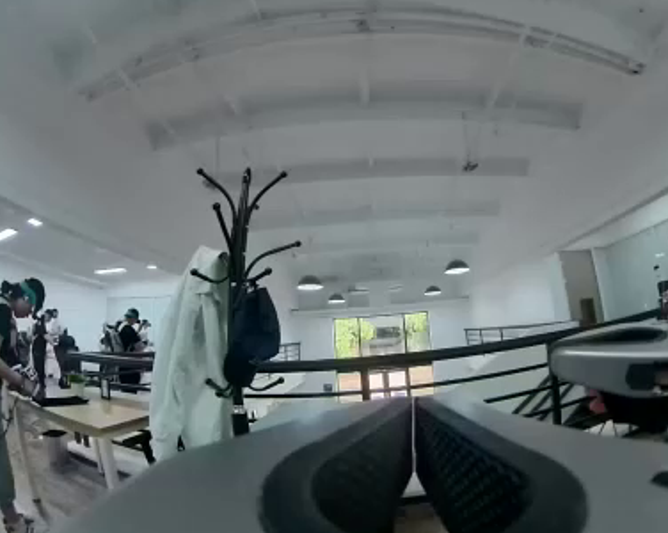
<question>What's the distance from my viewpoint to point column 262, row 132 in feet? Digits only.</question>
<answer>10.8</answer>
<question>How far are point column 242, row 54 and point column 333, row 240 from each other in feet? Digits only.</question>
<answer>13.7</answer>
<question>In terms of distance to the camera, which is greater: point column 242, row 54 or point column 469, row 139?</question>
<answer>point column 469, row 139</answer>
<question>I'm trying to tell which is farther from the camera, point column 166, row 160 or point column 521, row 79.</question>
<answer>point column 166, row 160</answer>
